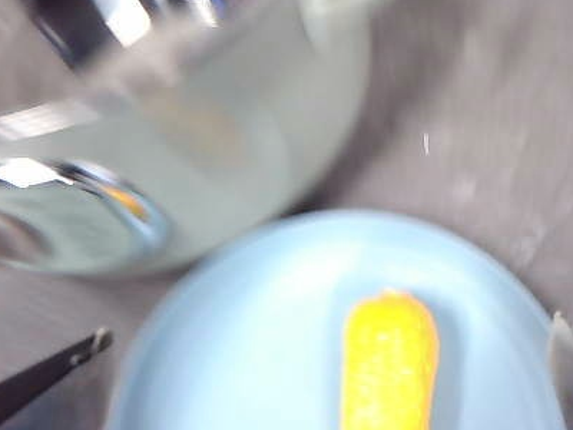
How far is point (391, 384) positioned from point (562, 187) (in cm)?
14.3

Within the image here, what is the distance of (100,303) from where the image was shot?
0.347m

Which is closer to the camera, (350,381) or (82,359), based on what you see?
(82,359)

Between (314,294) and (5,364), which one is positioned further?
(5,364)

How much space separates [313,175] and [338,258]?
4.2cm

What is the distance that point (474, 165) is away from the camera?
0.335 m

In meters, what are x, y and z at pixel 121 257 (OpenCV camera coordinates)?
(-0.070, 0.018, 0.283)

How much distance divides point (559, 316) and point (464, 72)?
152 mm

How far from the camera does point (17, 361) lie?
342 mm

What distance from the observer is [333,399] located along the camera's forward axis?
11.33 inches

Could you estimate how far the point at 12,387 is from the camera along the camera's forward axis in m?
0.103

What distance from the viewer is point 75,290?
0.354 m

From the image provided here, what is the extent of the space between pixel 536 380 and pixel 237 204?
5.91 inches

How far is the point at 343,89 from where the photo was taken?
0.296 metres

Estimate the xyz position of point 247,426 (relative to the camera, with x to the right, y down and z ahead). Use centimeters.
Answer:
(-1.7, 9.5, 29.1)

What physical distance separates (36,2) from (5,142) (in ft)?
0.579

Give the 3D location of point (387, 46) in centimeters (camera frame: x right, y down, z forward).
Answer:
(6.1, -10.1, 38.5)

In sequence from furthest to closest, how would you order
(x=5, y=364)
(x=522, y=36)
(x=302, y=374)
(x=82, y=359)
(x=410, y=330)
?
(x=522, y=36) > (x=5, y=364) > (x=302, y=374) > (x=410, y=330) > (x=82, y=359)

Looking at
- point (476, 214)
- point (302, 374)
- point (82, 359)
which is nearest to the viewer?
point (82, 359)

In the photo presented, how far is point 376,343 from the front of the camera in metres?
0.259

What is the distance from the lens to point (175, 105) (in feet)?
0.772

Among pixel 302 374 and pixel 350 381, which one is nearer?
pixel 350 381

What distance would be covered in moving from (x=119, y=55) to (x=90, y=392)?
0.298m
